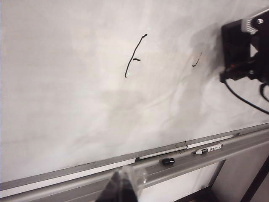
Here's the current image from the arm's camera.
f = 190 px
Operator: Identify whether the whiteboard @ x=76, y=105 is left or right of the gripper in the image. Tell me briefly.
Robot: The lateral correction needed for the whiteboard @ x=76, y=105 is to the left.
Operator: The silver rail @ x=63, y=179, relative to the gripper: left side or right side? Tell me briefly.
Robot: Relative to my fingers, the silver rail @ x=63, y=179 is on my left.
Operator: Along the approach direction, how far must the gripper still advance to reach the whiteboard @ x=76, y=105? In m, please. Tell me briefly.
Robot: Along the tool axis, the whiteboard @ x=76, y=105 sits beyond the tool tip by 0.224 m.
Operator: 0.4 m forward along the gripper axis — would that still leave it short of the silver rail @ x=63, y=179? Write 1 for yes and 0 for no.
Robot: 0
